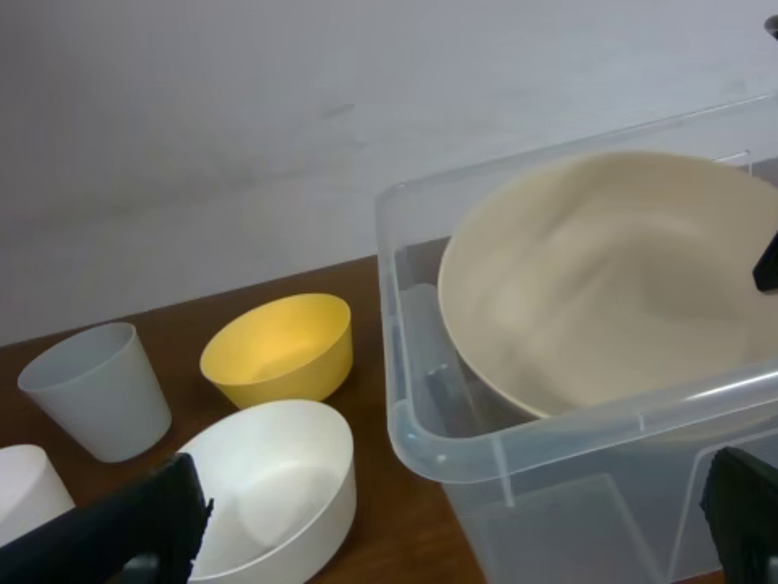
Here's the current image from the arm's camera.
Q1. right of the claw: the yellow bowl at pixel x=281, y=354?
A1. No

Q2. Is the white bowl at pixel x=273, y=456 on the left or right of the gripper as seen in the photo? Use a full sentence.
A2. The side of the gripper that the white bowl at pixel x=273, y=456 is on is the left.

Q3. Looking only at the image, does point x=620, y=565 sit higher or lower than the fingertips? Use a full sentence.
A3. Point x=620, y=565 is lower in the image.

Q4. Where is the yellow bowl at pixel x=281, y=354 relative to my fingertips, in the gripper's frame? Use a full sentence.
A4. Move the gripper 6 in to the left, 7 in down and 12 in forward.

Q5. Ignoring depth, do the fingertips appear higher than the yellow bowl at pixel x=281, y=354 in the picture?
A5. No.

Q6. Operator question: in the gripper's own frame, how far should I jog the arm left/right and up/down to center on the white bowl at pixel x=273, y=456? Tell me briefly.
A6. You'd move 5 in to the left and 7 in down.

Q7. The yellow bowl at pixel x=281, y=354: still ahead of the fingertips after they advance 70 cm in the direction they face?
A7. No

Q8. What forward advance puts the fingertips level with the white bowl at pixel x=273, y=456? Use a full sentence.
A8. In the pointing direction, the distance still to close between the jaws and the white bowl at pixel x=273, y=456 is 7 in.

